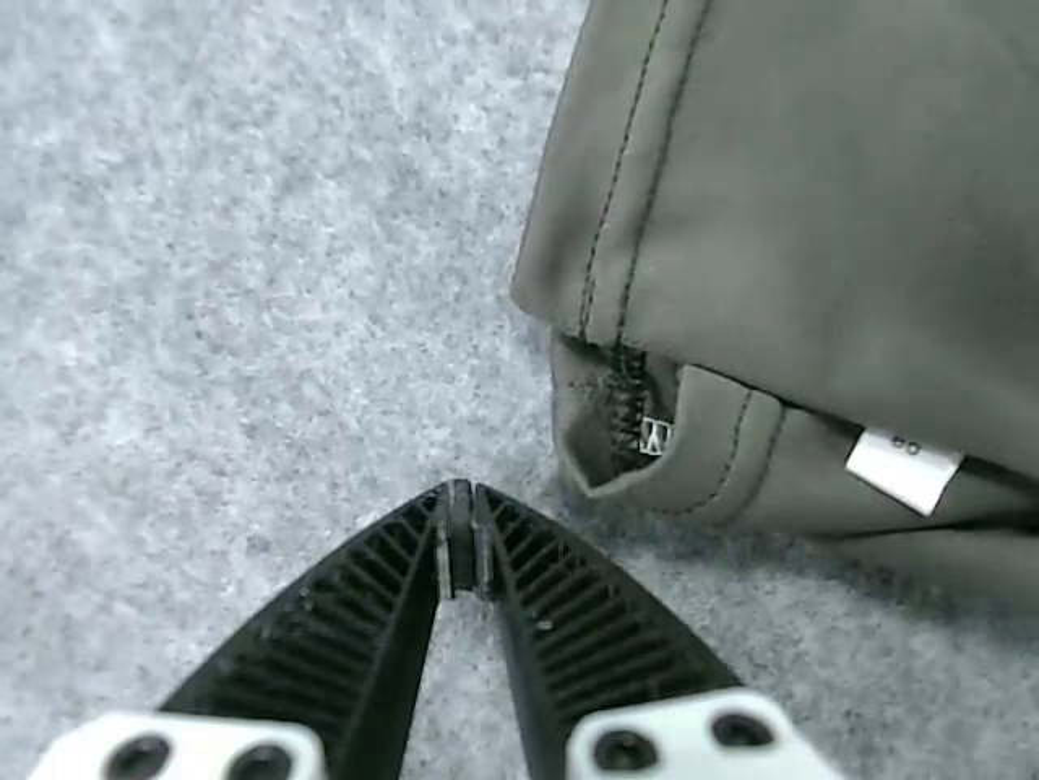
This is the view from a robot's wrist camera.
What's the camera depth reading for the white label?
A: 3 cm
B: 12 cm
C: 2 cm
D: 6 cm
B
